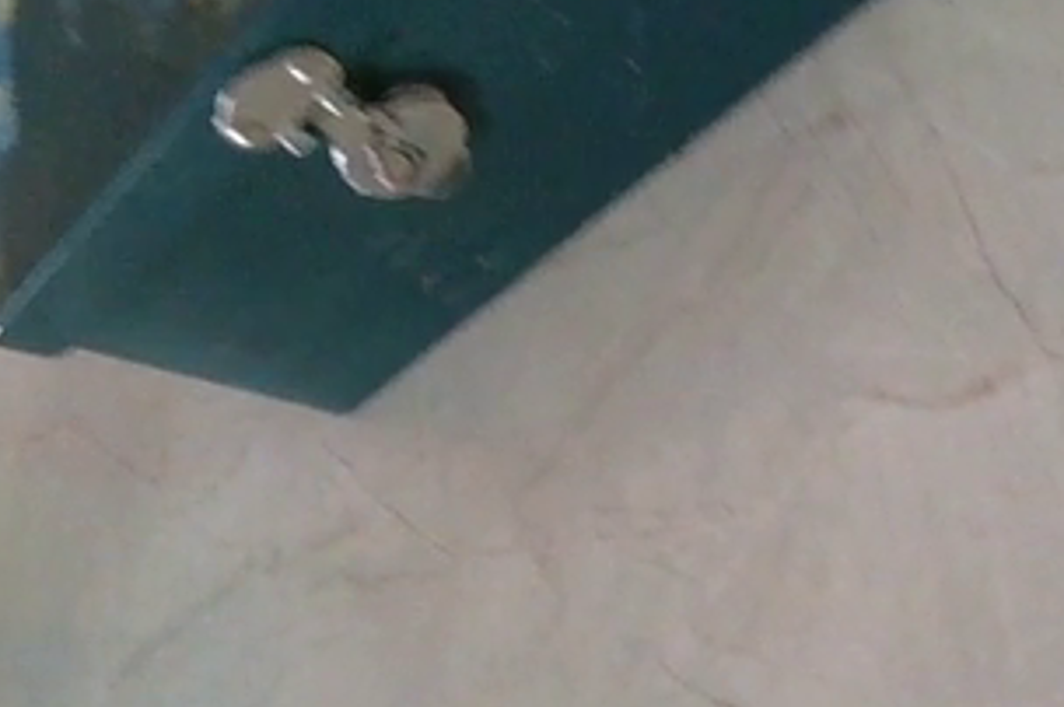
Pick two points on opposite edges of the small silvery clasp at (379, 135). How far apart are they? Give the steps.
Physical size ≈ 3.9 cm
Endpoints: (227, 86), (466, 163)
Size in the image = √((466 − 227)² + (163 − 86)²) = 251 px
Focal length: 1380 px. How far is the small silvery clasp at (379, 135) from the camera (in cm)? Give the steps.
Distance from the camera = focal length × physical size / size in the image = 1380 × 3.9 / 251 = 21.4 cm
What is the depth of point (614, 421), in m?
0.235
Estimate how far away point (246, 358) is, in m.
0.259
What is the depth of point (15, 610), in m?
0.383
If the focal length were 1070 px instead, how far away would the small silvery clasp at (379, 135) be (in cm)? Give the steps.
Distance from the camera = focal length × physical size / size in the image = 1070 × 3.9 / 251 = 16.6 cm
